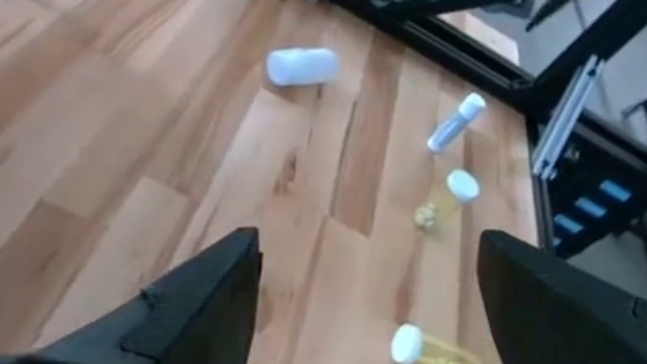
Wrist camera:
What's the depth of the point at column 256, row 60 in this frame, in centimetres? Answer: 49.9 cm
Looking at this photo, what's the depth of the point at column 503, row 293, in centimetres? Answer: 9.6 cm
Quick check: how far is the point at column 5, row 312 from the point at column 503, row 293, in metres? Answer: 0.282 m
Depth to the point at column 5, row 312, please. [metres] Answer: 0.286 m
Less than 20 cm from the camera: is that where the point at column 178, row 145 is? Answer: No
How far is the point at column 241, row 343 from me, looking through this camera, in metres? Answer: 0.092 m
